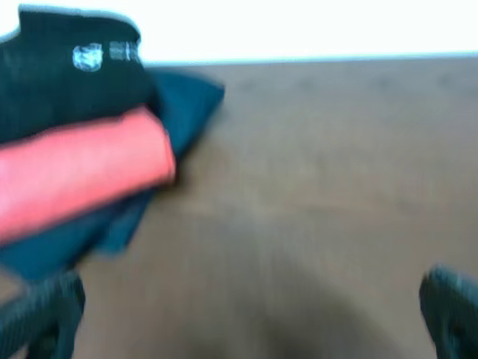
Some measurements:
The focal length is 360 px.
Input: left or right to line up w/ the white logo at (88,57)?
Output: For the white logo at (88,57), it's left.
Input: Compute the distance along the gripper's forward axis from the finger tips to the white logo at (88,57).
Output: 9.2 in along the approach axis.
